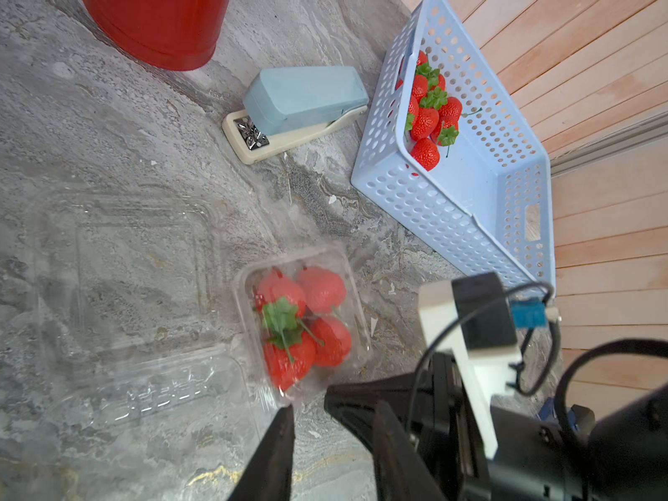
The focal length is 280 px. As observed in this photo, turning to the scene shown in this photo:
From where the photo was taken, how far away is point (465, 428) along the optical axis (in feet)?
0.478

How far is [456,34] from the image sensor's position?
14.69 inches

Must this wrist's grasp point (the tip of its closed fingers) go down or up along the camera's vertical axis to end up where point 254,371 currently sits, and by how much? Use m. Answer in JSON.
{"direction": "down", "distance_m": 0.036}

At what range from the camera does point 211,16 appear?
0.198 m

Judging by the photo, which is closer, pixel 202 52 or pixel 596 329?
pixel 202 52

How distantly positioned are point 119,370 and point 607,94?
2.930 ft

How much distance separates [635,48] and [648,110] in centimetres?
17.6

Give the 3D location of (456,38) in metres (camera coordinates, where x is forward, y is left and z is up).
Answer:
(0.376, -0.161, 0.263)

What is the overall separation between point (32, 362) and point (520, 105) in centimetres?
83.6

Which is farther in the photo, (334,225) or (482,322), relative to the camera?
(334,225)

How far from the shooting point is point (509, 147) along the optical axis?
485 mm

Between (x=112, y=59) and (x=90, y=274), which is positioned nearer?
(x=90, y=274)

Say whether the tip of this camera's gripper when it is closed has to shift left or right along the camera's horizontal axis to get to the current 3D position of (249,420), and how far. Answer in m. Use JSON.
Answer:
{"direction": "left", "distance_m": 0.064}

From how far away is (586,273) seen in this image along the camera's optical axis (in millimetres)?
658

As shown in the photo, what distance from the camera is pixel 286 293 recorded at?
213 mm

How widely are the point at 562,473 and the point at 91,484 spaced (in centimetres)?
25.7

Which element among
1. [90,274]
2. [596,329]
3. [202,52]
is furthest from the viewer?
[596,329]

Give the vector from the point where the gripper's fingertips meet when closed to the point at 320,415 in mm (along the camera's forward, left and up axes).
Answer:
(147, 12, -81)

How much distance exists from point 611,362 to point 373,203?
65.3 cm

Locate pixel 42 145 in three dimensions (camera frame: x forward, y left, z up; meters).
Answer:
(0.171, 0.177, 0.060)

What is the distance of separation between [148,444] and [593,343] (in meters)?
0.821

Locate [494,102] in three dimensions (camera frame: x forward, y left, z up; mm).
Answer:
(431, -244, 210)

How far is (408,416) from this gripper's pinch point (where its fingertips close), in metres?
0.076

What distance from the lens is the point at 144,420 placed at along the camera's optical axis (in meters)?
0.173

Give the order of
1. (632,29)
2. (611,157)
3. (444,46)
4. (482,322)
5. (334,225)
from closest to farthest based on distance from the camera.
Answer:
(482,322) → (334,225) → (444,46) → (632,29) → (611,157)

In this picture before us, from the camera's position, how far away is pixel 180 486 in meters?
0.177

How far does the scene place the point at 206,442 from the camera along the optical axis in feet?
0.622
